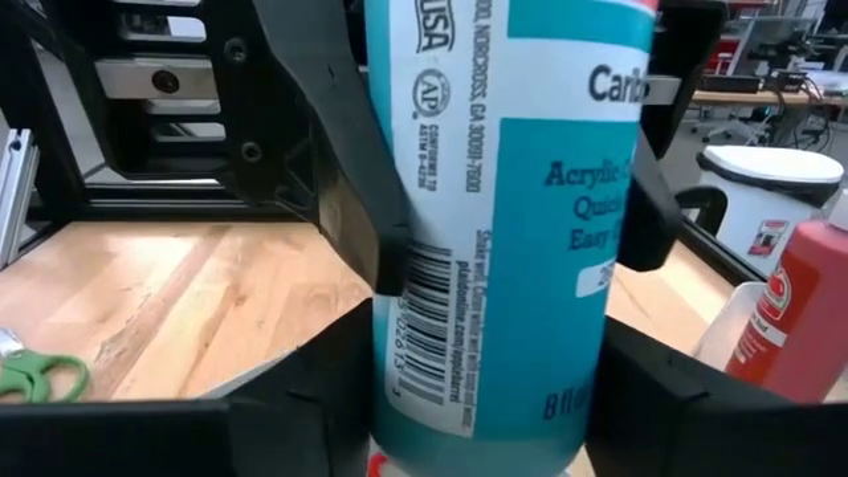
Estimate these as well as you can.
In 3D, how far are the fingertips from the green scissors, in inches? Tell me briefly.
It's 14.0 in.

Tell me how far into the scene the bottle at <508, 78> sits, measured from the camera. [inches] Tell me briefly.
Its depth is about 2.2 in.

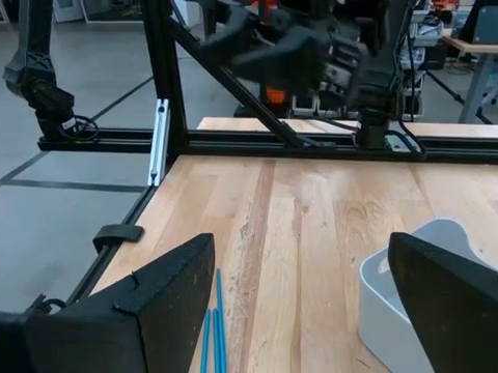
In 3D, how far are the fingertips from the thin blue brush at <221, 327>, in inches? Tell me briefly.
It's 10.2 in.

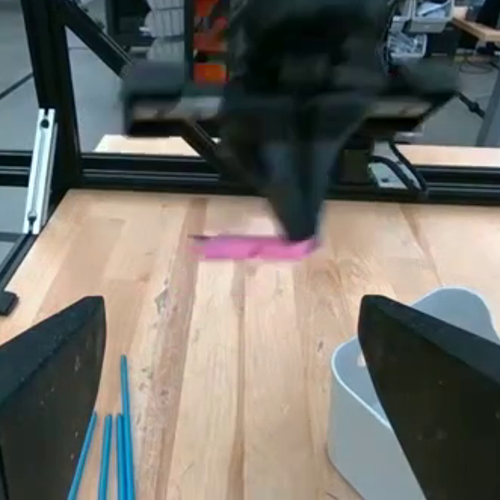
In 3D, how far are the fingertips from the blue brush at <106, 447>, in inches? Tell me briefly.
It's 10.3 in.

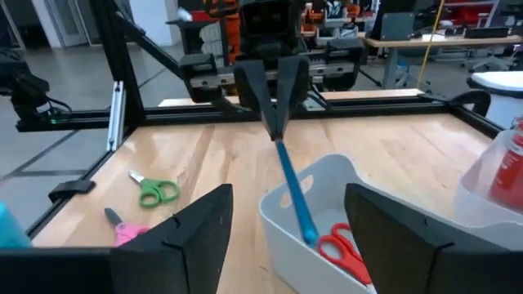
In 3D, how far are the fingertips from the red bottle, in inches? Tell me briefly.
It's 14.4 in.

